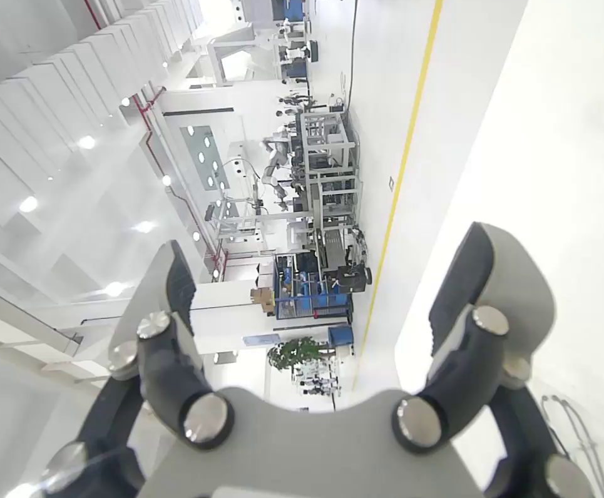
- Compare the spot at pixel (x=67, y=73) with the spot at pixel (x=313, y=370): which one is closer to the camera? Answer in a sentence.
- The spot at pixel (x=67, y=73) is closest.
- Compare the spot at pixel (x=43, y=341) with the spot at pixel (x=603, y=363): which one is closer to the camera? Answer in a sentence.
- The spot at pixel (x=603, y=363) is closest.
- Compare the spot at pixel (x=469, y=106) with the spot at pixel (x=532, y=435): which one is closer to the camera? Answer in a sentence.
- The spot at pixel (x=532, y=435) is closest.
